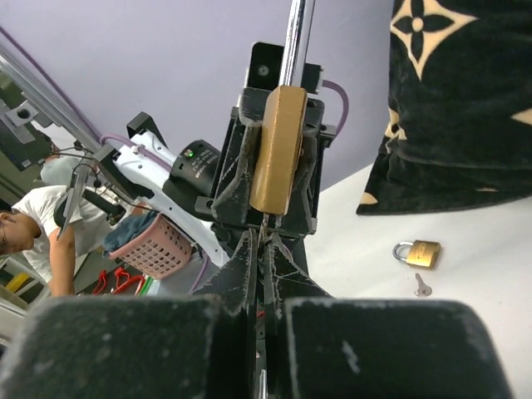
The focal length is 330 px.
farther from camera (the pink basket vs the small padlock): the pink basket
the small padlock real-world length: 7.6 centimeters
